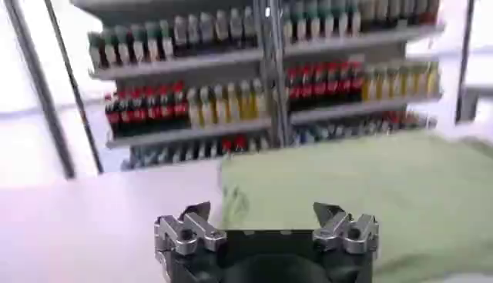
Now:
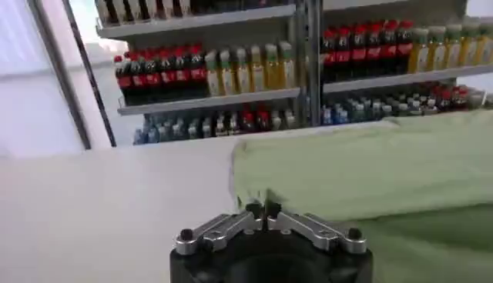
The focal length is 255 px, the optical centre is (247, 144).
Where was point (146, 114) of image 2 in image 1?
[133, 147]
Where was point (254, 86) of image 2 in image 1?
[231, 118]
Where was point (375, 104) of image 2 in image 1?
[338, 129]
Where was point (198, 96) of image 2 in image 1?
[181, 128]
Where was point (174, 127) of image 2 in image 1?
[159, 157]
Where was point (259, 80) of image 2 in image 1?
[235, 113]
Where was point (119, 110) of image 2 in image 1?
[107, 143]
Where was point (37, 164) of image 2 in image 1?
[44, 189]
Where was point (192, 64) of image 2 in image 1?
[175, 100]
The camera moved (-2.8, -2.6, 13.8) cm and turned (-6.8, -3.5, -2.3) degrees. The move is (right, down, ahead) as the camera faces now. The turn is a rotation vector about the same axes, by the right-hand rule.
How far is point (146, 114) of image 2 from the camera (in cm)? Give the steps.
Same point in image 1: (133, 147)
Lens distortion: small
Without the rotation = (133, 147) rotated by (6.8, 3.5, 2.3) degrees = (151, 113)
Shift in x = 151 - 146 = 5 px, too small to triangulate
Estimated depth ~ 156.5 cm
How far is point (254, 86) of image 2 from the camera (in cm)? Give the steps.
Same point in image 1: (231, 118)
Lens distortion: small
Without the rotation = (231, 118) rotated by (6.8, 3.5, 2.3) degrees = (248, 87)
Shift in x = 248 - 254 = -6 px, too small to triangulate
Estimated depth ~ 122.2 cm
